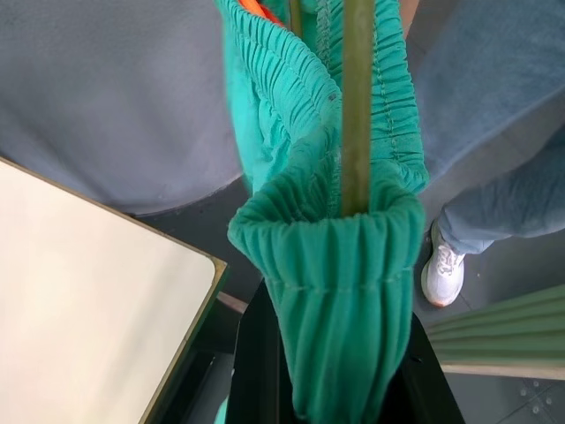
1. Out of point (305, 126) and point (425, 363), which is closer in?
point (425, 363)
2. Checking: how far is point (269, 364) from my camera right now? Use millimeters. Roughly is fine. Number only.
63
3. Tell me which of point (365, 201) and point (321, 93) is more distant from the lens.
point (321, 93)
